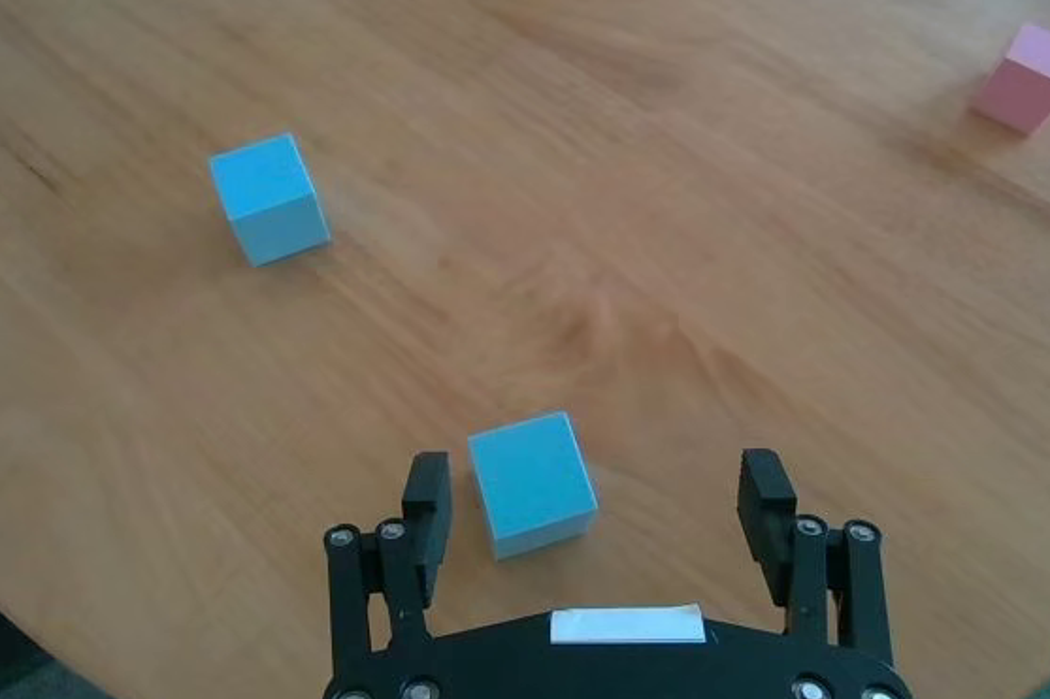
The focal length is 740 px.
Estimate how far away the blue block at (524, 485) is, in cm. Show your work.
True size: about 3.0 cm
Edges: (483, 498), (584, 469)
Size in pixels = sqrt((584 - 483)^2 + (498 - 469)^2) = 105 px
Distance from the camera = focal length * true size / size in pixels = 740 * 3.0 / 105 = 21.1 cm
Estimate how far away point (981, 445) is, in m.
0.253
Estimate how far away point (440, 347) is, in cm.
26.1
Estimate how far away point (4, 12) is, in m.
0.337
